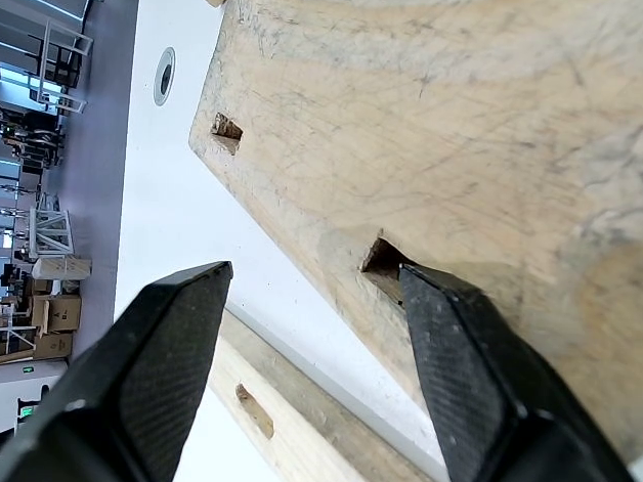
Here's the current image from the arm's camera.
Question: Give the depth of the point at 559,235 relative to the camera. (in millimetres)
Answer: Looks like 75 mm.

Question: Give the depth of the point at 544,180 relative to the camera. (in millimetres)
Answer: Looks like 77 mm.

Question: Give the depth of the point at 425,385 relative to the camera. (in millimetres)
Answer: Looks like 76 mm.

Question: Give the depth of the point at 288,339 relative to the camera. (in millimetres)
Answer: Looks like 155 mm.

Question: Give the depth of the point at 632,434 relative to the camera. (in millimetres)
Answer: Looks like 63 mm.

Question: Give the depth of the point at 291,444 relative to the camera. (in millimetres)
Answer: Looks like 130 mm.

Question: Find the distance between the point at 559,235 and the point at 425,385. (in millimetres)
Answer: Roughly 49 mm.

